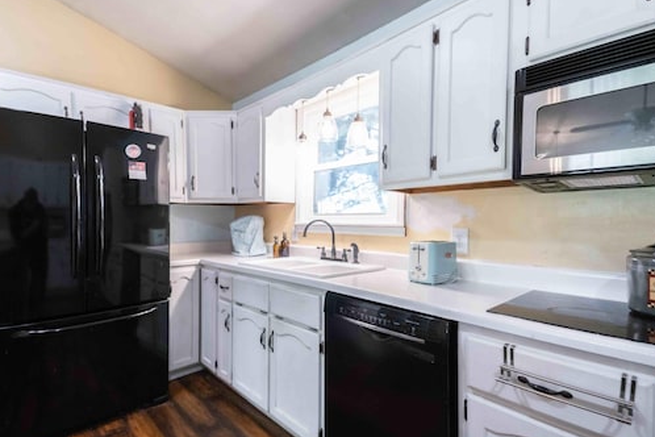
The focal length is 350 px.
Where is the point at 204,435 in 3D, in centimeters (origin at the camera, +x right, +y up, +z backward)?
(-69, -121, -192)

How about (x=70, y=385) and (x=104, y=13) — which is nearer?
(x=70, y=385)

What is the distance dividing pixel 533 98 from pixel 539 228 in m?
0.61

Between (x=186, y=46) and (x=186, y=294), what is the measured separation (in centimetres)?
193

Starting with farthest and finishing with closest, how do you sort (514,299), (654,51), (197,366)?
(197,366)
(514,299)
(654,51)

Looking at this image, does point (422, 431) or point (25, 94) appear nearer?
point (422, 431)

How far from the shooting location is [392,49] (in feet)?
5.93

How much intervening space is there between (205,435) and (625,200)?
2.29m

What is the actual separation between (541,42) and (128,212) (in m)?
2.18

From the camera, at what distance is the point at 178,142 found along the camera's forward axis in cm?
285

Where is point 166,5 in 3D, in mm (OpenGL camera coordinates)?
(-1093, 1431, -2368)

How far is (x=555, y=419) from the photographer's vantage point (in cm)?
100

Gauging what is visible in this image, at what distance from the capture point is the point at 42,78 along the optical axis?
2266 mm

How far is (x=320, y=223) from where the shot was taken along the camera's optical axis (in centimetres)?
272

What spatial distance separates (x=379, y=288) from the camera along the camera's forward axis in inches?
60.2

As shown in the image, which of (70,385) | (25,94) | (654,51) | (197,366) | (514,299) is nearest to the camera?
(654,51)

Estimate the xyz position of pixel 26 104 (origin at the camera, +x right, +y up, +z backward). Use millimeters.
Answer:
(-1928, 726, -2202)

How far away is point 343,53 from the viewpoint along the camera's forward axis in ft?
8.00

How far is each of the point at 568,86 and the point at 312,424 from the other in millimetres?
1788

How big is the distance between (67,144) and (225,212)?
1.69 metres

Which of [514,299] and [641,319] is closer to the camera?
[641,319]

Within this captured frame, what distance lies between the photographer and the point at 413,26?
1718mm

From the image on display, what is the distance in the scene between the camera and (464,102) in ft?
5.08
